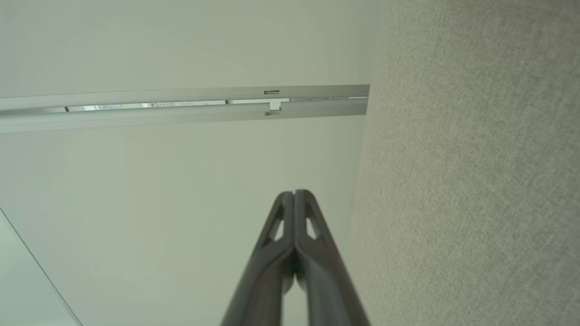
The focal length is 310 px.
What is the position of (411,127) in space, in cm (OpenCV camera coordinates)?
(10.4, -3.0, 26.7)

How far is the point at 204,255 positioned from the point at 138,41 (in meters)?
0.624

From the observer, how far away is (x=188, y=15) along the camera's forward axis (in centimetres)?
61.9

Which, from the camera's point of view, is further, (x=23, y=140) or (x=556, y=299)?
(x=23, y=140)

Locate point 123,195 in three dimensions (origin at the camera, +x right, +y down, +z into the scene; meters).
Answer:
(-0.440, 0.088, 0.811)

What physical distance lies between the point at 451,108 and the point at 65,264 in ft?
3.711

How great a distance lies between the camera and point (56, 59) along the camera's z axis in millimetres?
634

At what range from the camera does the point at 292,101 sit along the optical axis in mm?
727

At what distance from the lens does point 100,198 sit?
2.655 ft

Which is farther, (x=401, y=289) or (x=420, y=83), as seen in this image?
(x=401, y=289)

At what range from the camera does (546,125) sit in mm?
141

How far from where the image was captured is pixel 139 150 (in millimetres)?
748

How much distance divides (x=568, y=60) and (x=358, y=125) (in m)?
0.639

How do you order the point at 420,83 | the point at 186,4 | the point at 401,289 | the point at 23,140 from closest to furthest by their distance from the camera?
the point at 420,83, the point at 401,289, the point at 186,4, the point at 23,140

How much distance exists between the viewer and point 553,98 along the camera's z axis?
0.137 meters

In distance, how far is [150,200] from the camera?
825 mm

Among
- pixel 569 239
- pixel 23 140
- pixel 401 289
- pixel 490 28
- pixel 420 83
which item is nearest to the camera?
pixel 569 239

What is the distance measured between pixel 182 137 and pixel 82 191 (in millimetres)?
320

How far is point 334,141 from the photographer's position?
2.574 feet

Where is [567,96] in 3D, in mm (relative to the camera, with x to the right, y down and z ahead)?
(118, -28, 131)

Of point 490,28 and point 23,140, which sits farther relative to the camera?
point 23,140

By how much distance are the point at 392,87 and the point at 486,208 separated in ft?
0.548

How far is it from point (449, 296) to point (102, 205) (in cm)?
86.7
